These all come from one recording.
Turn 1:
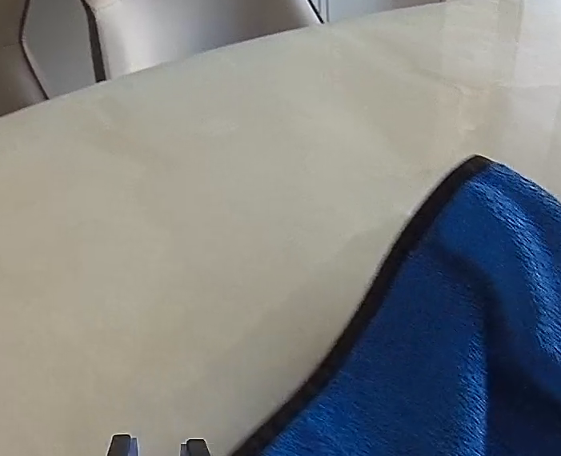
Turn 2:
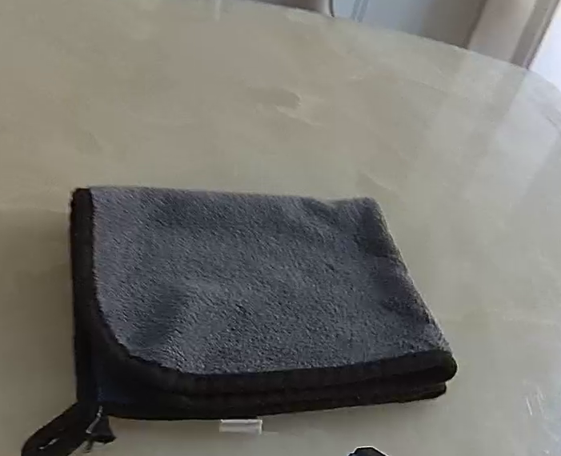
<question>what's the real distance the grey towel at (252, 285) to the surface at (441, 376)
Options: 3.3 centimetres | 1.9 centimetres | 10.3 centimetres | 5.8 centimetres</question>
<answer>10.3 centimetres</answer>
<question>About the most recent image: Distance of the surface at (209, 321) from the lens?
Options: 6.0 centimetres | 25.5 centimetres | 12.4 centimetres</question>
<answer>25.5 centimetres</answer>
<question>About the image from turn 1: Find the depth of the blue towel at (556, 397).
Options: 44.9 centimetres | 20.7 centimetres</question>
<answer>20.7 centimetres</answer>
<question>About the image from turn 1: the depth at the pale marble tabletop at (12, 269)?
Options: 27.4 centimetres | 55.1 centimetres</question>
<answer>27.4 centimetres</answer>
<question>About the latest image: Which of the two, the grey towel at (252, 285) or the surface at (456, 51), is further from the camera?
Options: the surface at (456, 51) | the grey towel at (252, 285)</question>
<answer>the surface at (456, 51)</answer>
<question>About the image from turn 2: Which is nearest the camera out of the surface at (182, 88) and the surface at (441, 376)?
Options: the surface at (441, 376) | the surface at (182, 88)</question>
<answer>the surface at (441, 376)</answer>
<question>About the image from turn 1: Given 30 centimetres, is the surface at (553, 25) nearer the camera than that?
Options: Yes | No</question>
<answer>No</answer>
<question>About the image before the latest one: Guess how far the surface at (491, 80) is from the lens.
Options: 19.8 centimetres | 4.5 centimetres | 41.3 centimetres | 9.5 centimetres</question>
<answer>41.3 centimetres</answer>
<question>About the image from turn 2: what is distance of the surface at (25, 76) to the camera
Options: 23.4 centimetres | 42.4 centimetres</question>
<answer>42.4 centimetres</answer>
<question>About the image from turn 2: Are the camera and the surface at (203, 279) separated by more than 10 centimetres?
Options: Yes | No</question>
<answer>Yes</answer>
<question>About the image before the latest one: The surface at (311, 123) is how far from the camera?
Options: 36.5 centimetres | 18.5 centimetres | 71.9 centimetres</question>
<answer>36.5 centimetres</answer>
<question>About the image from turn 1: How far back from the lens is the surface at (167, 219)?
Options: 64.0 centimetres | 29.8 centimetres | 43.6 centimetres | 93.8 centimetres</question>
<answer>29.8 centimetres</answer>
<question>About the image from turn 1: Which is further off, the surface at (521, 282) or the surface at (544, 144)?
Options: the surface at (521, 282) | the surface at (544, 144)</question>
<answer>the surface at (544, 144)</answer>
